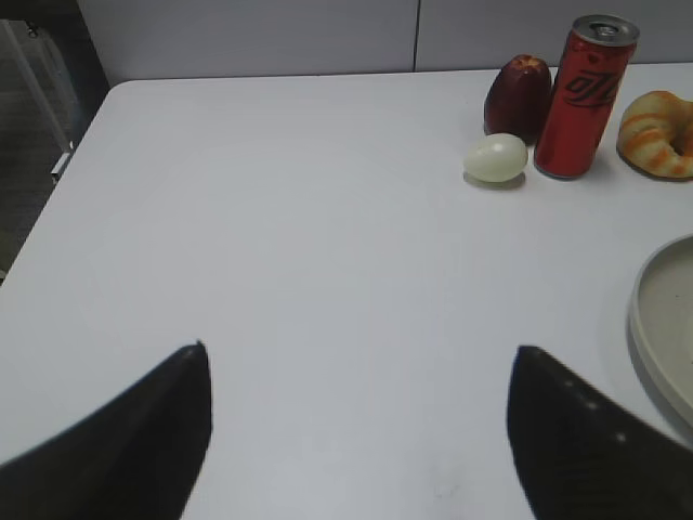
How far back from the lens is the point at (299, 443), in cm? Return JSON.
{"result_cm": 34.0}
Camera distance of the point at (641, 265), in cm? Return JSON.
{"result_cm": 44.3}
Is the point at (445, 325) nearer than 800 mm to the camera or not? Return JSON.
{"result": true}
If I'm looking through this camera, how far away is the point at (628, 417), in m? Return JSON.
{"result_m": 0.088}
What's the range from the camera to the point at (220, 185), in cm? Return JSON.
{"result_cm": 51.8}
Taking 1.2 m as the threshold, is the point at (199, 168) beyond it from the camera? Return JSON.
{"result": false}
